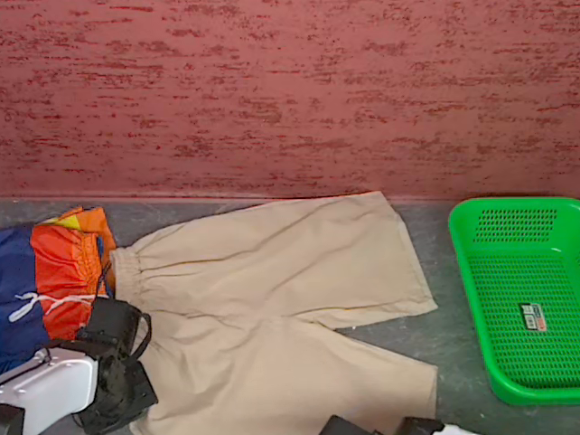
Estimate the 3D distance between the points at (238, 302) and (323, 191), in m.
0.311
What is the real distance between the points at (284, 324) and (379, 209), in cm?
32.2
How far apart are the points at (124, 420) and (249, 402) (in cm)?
19.2
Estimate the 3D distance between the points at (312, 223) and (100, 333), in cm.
52.1
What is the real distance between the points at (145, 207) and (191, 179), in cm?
10.4
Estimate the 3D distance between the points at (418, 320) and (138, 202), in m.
0.567
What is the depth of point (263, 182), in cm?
124.5
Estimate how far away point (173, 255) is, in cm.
113.4
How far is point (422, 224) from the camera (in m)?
1.213
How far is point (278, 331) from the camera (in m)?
1.039
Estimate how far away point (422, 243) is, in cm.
118.7
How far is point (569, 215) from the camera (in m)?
1.130
